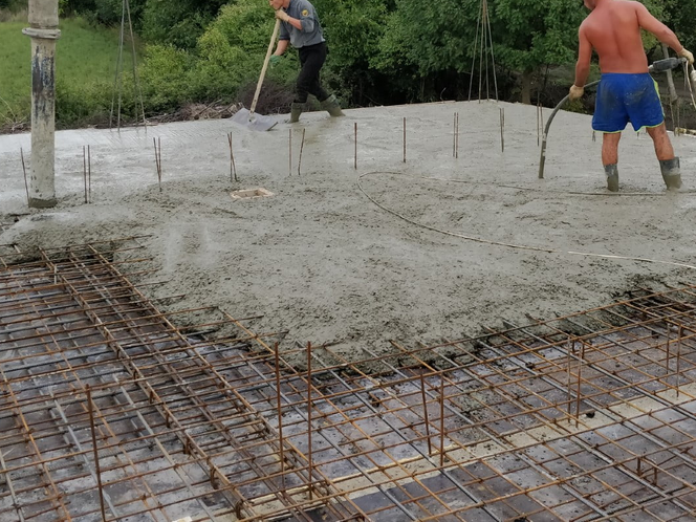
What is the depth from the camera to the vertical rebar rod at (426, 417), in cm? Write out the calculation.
Edge pixels: (421, 370), (431, 455)
Real size across the view: about 32.6 cm
Apparent size = sqrt((431 - 421)^2 + (455 - 370)^2) = 86 px
Focal length: about 970 px
Depth = focal length * real size / apparent size = 970 * 32.6 / 86 = 367.7 cm
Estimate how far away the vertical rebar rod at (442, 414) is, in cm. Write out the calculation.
Edge pixels: (441, 372), (443, 466)
Real size across the view: about 35.6 cm
Apparent size = sqrt((443 - 441)^2 + (466 - 372)^2) = 94 px
Depth = focal length * real size / apparent size = 970 * 35.6 / 94 = 367.4 cm
